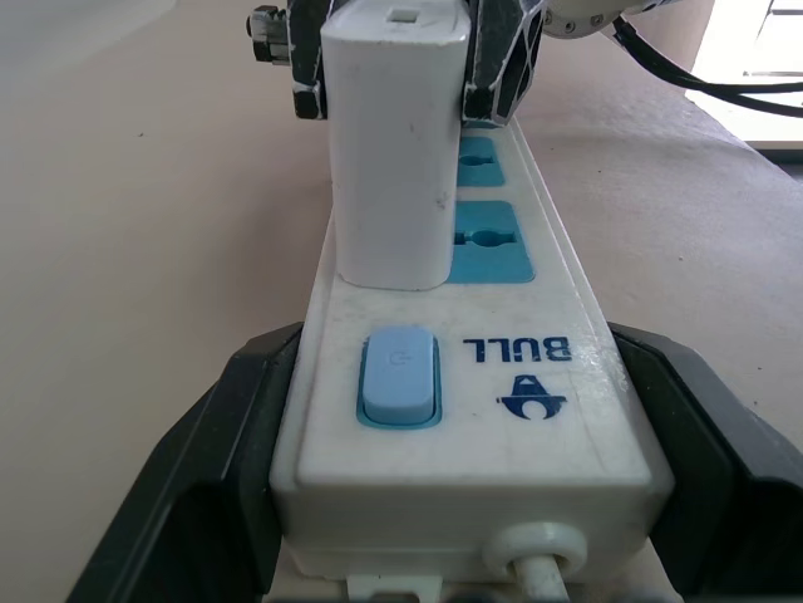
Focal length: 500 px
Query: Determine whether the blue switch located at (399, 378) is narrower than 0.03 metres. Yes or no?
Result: Yes.
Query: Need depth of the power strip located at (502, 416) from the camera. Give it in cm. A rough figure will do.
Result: Roughly 8 centimetres.
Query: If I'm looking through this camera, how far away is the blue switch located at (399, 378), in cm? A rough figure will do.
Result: Roughly 8 centimetres.
